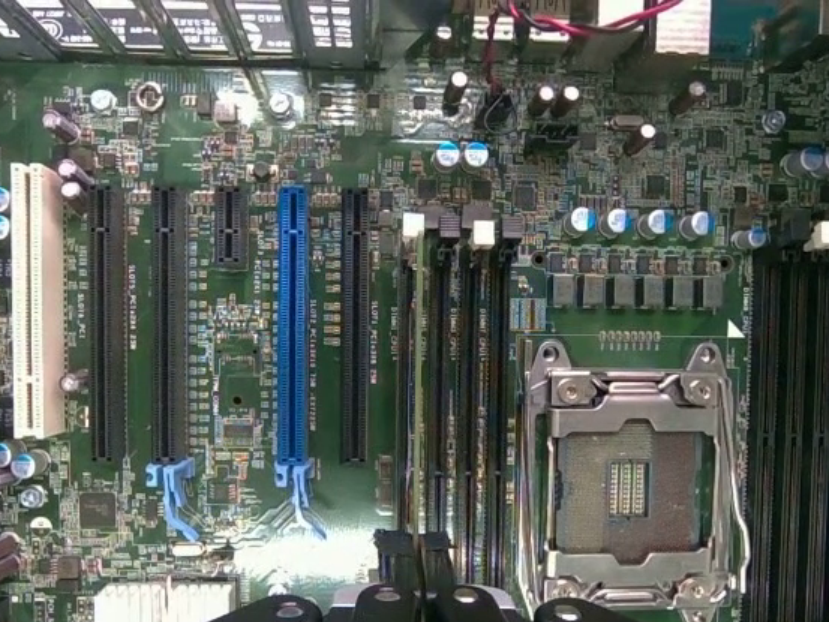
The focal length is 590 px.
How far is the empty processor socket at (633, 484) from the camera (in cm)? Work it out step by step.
Physical span ≈ 8.4 cm
Edge pixels: (630, 604), (637, 366)
Apparent span = √((637 − 630)² + (604 − 366)²) = 238 px
Depth = focal length × physical span ÷ apparent span = 590 × 8.4 ÷ 238 = 20.8 cm
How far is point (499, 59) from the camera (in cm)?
19.7
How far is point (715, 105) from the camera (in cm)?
20.5
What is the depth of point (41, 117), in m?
0.194
